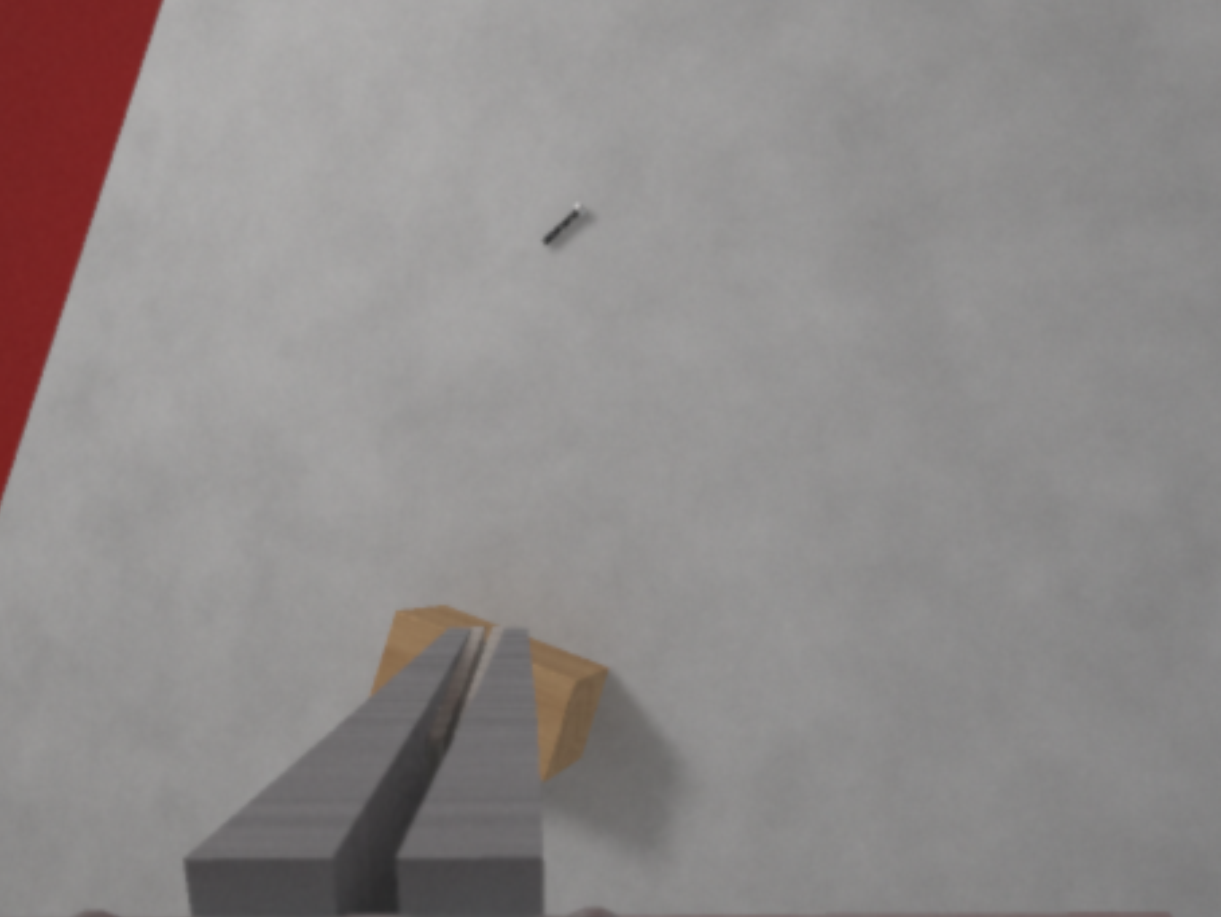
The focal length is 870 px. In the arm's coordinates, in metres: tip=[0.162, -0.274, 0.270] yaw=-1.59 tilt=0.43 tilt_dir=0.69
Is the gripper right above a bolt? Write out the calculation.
Bolt: pixel (566, 221)
Where the gripper would land: (759, 586)
Error right in the picture ~ -0.096 m
Error up in the picture ~ 0.184 m
Picture right, in the arm's axes = (cos(yaw), sin(yaw)) = (cos(-1.59), sin(-1.59)) = (-0.019, -1.000)
Picture up, in the arm's axes = (-sin(yaw), cos(yaw)) = (1.000, -0.019)
Move = error right * picture right + error up * picture up = -0.096 * (-0.019, -1.000) + 0.184 * (1.000, -0.019) = (0.186, 0.093) m
Goal = tip + move = (0.162, -0.274) + (0.186, 0.093) = (0.348, -0.181) m
Length of the move = sqrt(0.186**2 + 0.093**2) = 0.208 m
Lined up (within 0.02 m)? 0.208 >= 0.02, so no
